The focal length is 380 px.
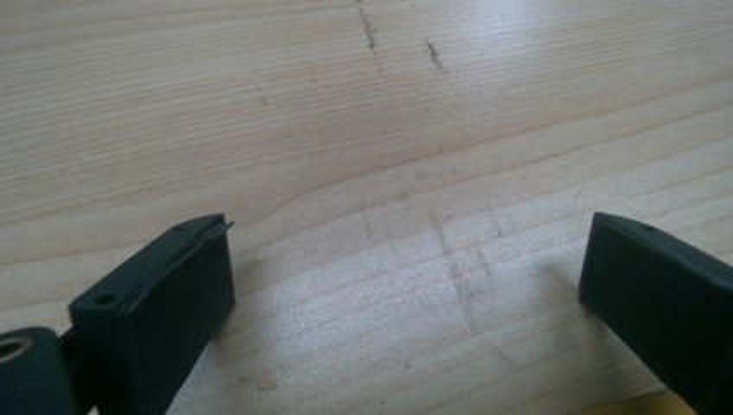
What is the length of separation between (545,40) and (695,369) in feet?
0.390

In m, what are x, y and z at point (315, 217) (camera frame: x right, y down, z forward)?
(-0.015, 0.003, 0.108)

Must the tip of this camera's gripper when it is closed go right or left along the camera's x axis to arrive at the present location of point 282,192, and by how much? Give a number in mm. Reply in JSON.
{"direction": "left", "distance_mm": 35}

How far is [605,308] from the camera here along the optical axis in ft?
0.264

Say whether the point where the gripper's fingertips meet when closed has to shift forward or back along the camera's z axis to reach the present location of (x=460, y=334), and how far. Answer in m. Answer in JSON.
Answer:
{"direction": "back", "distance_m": 0.021}

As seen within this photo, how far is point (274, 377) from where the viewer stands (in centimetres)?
8.9

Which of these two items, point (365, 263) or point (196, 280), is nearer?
point (196, 280)

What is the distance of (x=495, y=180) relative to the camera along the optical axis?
113 mm

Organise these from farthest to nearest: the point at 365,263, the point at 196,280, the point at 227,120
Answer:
the point at 227,120, the point at 365,263, the point at 196,280

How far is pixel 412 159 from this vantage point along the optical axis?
0.116 m

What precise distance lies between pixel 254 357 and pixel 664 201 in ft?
0.401

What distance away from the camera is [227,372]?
0.089 m

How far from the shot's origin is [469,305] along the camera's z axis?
3.78 inches

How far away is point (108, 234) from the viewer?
0.347ft

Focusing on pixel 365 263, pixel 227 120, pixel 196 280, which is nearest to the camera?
pixel 196 280

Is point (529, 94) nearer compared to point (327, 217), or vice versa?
point (327, 217)

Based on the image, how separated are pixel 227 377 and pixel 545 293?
0.082 m

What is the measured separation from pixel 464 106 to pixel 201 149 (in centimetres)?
8.7

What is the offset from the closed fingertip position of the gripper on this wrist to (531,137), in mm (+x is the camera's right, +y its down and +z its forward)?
(43, -30, 6)

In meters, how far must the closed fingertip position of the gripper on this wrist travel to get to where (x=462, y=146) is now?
0.034

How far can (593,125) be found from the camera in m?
0.122

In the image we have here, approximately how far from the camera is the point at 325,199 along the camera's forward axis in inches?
4.34

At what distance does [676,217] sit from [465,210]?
60 mm

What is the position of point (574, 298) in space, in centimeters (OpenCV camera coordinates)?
(5.4, 2.4, 9.7)

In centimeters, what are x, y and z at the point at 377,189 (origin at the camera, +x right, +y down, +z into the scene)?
(0.3, -0.5, 11.2)

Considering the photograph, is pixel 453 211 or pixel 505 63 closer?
pixel 453 211
